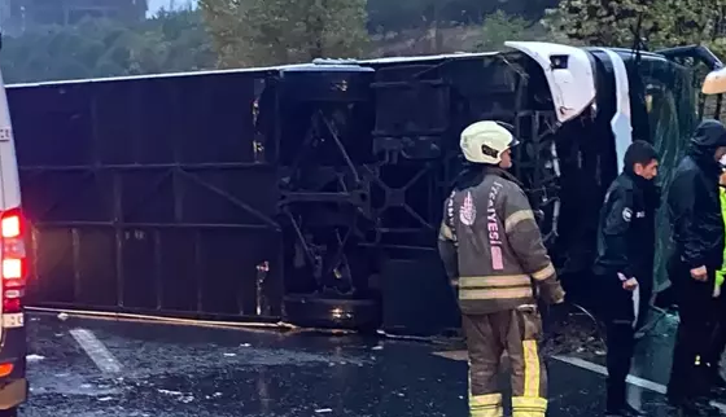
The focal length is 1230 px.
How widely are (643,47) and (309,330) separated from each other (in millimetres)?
4847

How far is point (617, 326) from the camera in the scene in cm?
702

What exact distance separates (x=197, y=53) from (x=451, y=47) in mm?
15063

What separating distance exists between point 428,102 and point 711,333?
3.15 metres

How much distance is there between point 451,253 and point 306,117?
4241 mm

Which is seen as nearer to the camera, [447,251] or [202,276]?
[447,251]

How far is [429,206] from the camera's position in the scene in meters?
9.90

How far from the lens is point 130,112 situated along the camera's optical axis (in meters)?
11.7

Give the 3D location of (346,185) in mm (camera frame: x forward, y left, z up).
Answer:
(10284, 135, 189)

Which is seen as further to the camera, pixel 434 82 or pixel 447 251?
pixel 434 82

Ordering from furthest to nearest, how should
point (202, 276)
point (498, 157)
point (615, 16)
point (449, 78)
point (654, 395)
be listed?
point (615, 16), point (202, 276), point (449, 78), point (654, 395), point (498, 157)

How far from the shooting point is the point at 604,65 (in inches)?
364

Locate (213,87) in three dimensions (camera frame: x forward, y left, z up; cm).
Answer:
(1110, 134, 109)

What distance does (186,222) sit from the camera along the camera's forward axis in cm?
1143

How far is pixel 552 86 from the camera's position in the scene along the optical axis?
29.1 feet

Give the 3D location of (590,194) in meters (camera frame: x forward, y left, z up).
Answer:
(9.32, -1.72, 0.10)

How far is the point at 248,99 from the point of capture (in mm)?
10906

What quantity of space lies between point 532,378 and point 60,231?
7.25 m

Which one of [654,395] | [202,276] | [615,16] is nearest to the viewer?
[654,395]

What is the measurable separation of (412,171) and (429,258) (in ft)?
2.34

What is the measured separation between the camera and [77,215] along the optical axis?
12.2 metres

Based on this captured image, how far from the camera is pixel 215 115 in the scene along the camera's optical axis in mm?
11137

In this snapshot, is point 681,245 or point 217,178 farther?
point 217,178
